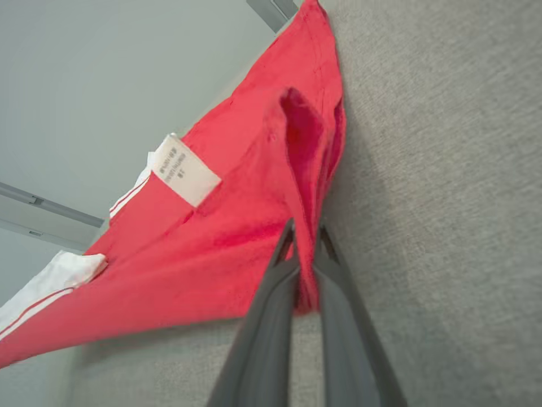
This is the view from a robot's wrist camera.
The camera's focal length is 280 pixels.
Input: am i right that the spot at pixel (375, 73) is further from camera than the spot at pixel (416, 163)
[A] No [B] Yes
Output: B
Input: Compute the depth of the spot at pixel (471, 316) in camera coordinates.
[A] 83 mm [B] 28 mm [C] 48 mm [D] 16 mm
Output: A
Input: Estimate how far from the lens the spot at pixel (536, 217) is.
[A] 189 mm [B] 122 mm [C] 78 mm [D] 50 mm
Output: C
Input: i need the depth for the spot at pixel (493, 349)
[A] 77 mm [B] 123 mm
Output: A
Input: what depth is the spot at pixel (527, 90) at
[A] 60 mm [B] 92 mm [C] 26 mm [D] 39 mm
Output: B
